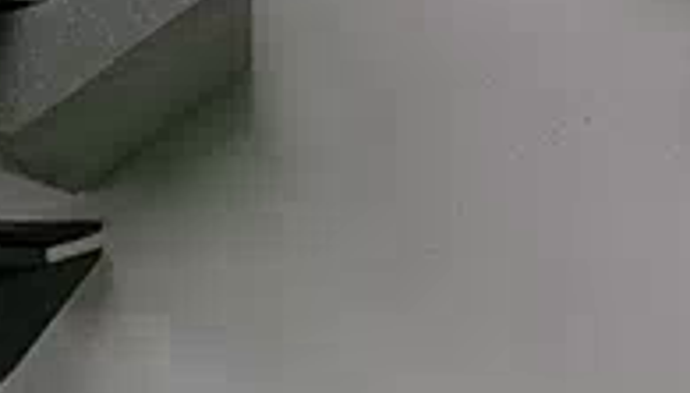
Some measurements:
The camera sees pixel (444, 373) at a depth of 8 inches.
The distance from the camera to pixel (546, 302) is 8 inches.
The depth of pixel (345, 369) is 7 inches.
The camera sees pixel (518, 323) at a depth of 8 inches.
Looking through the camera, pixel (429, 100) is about 8 inches away.
